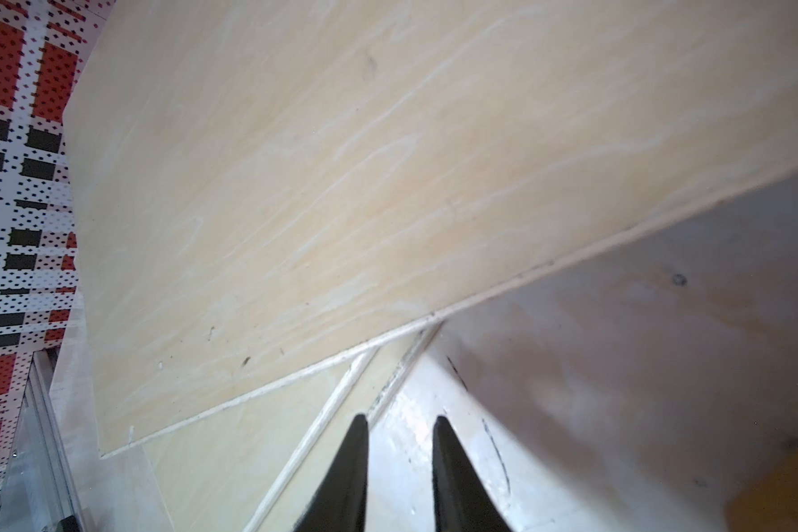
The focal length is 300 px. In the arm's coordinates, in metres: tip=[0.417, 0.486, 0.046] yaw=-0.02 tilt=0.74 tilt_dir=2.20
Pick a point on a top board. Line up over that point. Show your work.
Top board: pixel (332, 187)
Where the gripper would land: (428, 409)
Offset right in the image ≈ -0.024 m
Offset up in the image ≈ 0.079 m
Image right, in the arm's axes = (cos(yaw), sin(yaw)) = (cos(-0.02), sin(-0.02)) = (1.000, -0.020)
Image up, in the arm's axes = (-sin(yaw), cos(yaw)) = (0.020, 1.000)
Move = offset right * image right + offset up * image up = -0.024 * (1.000, -0.020) + 0.079 * (0.020, 1.000) = (-0.022, 0.079) m
Goal = tip + move = (0.417, 0.486) + (-0.022, 0.079) = (0.395, 0.565) m
Length of the move = sqrt((-0.022)^2 + 0.079^2) = 0.082 m
Lined up already (within 0.02 m)? 0.082 >= 0.02, so no
